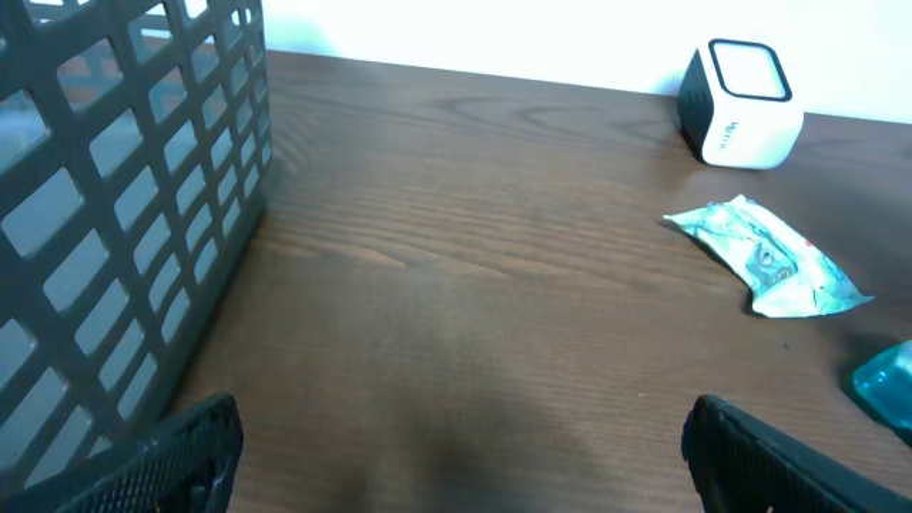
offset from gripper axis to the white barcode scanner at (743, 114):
259 millimetres to the right, then 5 millimetres up
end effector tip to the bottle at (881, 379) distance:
294 millimetres
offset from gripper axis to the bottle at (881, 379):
241 millimetres to the right, then 105 millimetres down
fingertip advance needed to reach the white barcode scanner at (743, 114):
363 millimetres
